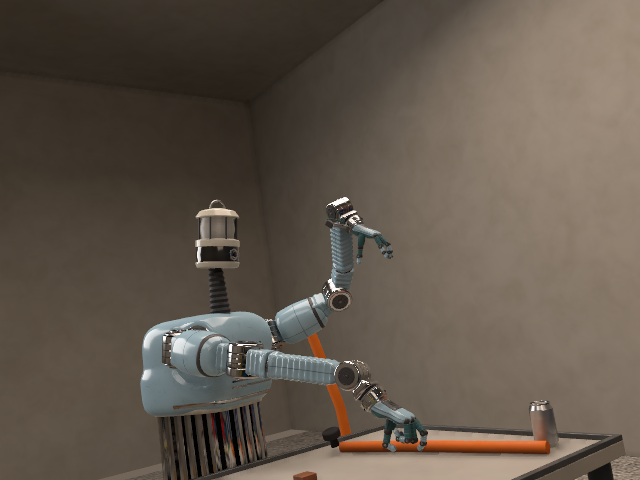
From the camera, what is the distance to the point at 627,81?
4407 millimetres

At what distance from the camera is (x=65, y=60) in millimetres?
6708

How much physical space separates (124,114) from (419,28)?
3.75 metres

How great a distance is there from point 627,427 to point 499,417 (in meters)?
1.14

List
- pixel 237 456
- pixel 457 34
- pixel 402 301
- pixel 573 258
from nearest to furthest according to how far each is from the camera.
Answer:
pixel 237 456
pixel 573 258
pixel 457 34
pixel 402 301

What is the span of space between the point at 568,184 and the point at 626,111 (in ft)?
2.23

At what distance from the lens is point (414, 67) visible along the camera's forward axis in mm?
6079

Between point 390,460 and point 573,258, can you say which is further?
point 573,258

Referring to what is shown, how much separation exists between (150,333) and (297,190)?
589.0 centimetres

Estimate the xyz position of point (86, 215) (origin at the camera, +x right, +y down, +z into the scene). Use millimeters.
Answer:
(-2685, -282, 6969)

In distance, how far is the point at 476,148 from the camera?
549.5 cm

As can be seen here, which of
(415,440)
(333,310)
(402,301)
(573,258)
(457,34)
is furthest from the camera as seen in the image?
(402,301)

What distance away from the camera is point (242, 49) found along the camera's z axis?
7.04 metres

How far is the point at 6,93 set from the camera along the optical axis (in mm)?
6718

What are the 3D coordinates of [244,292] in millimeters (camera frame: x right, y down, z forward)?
(-995, 692, 7990)

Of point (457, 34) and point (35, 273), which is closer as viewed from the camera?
point (457, 34)

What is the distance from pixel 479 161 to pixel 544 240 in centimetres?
95.9

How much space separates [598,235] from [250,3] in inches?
155.86

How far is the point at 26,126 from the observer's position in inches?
266.69

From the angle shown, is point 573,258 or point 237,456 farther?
point 573,258

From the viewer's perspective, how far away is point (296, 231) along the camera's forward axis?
25.557ft

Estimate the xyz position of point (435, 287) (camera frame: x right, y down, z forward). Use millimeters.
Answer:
(1130, 465, 5929)

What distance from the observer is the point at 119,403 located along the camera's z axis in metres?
6.76
